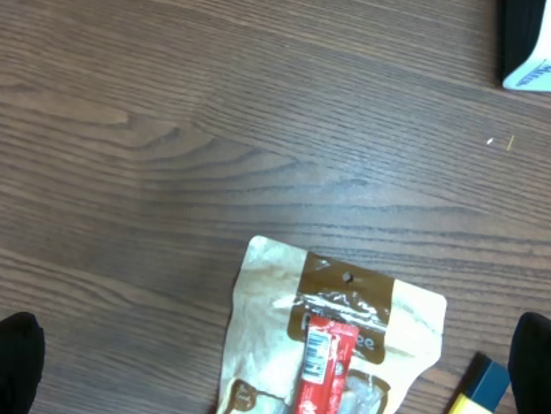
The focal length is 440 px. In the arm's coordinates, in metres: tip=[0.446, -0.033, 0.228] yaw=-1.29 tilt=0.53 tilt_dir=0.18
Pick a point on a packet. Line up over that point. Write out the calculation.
Packet: at (297, 285)
Spot straight below the gripper: (251, 252)
Gap right in the image ≈ 0.033 m
Gap up in the image ≈ -0.023 m
Image right, in the arm's axes = (cos(yaw), sin(yaw)) = (cos(-1.29), sin(-1.29)) = (0.277, -0.961)
Image up, in the arm's axes = (-sin(yaw), cos(yaw)) = (0.961, 0.277)
Move = gap right * image right + gap up * image up = 0.033 * (0.277, -0.961) + (-0.023) * (0.961, 0.277) = (-0.013, -0.038) m
New position = tip + move = (0.446, -0.033) + (-0.013, -0.038) = (0.433, -0.071) m
Length of the move = sqrt((-0.013)^2 + (-0.038)^2) = 0.040 m
Lined up to begin with (within 0.02 m)? 0.040 >= 0.02, so no
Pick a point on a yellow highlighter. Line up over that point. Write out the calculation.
Yellow highlighter: at (479, 398)
Spot straight below the gripper: (251, 252)
Gap right in the image ≈ 0.166 m
Gap up in the image ≈ -0.104 m
Image right, in the arm's axes = (cos(yaw), sin(yaw)) = (cos(-1.29), sin(-1.29)) = (0.277, -0.961)
Image up, in the arm's axes = (-sin(yaw), cos(yaw)) = (0.961, 0.277)
Move = gap right * image right + gap up * image up = 0.166 * (0.277, -0.961) + (-0.104) * (0.961, 0.277) = (-0.054, -0.188) m
New position = tip + move = (0.446, -0.033) + (-0.054, -0.188) = (0.392, -0.221) m
Length of the move = sqrt((-0.054)^2 + (-0.188)^2) = 0.196 m
Lined up to begin with (within 0.02 m)? 0.196 >= 0.02, so no
